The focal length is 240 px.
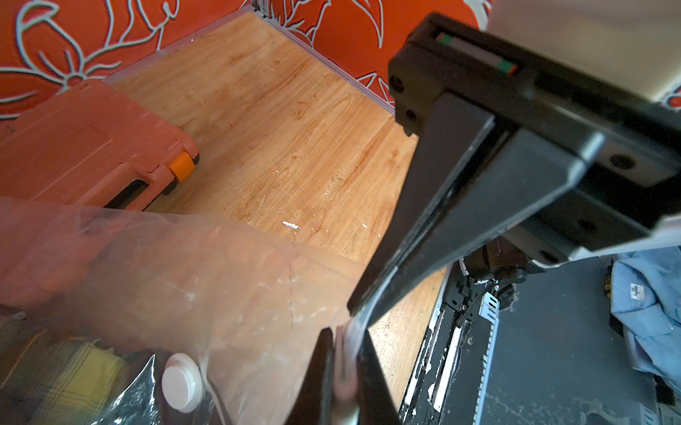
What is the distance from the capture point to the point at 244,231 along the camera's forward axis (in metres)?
0.400

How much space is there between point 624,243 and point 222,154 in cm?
49.3

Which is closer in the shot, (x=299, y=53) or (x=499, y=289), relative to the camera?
(x=499, y=289)

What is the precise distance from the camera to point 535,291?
0.510 metres

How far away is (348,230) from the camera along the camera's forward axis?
45.2 centimetres

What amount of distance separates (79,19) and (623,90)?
0.613 m

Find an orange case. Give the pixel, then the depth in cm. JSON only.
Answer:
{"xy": [93, 147], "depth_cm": 33.1}

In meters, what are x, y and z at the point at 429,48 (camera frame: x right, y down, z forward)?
(0.032, -0.055, 0.089)

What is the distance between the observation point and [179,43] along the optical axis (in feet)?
1.680

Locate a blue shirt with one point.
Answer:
(648, 312)

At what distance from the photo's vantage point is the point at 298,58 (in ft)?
1.953

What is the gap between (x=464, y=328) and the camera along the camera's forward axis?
0.438m

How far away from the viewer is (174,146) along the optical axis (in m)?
0.363

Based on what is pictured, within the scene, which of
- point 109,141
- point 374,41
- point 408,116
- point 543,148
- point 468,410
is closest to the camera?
point 543,148

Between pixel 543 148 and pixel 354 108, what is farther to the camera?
pixel 354 108

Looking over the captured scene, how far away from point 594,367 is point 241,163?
0.787 m

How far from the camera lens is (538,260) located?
4.27 inches

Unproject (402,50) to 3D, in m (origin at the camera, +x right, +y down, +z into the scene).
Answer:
(0.023, -0.057, 0.093)

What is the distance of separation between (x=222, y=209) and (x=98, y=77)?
32.0 cm
